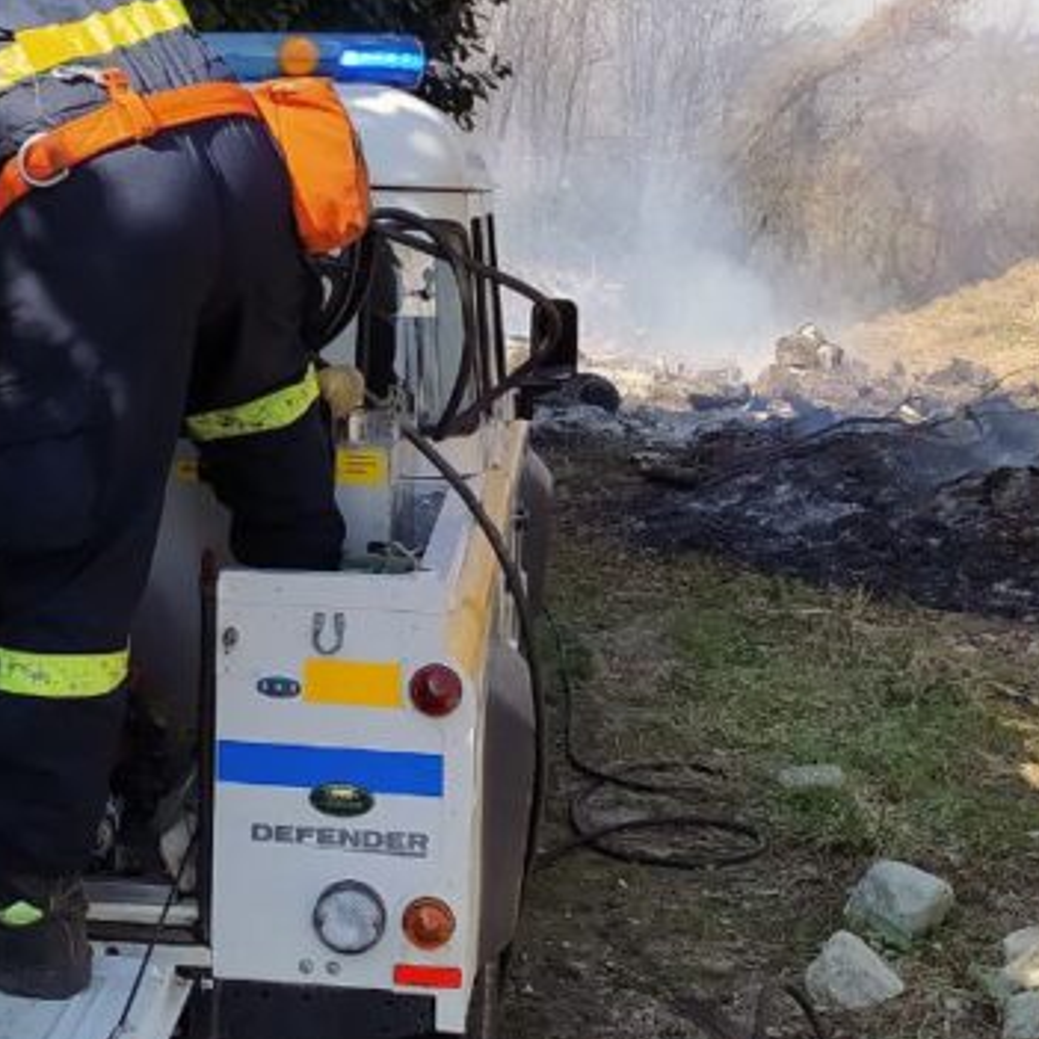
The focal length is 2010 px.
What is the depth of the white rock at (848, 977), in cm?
516.4
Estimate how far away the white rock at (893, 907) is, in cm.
557.4
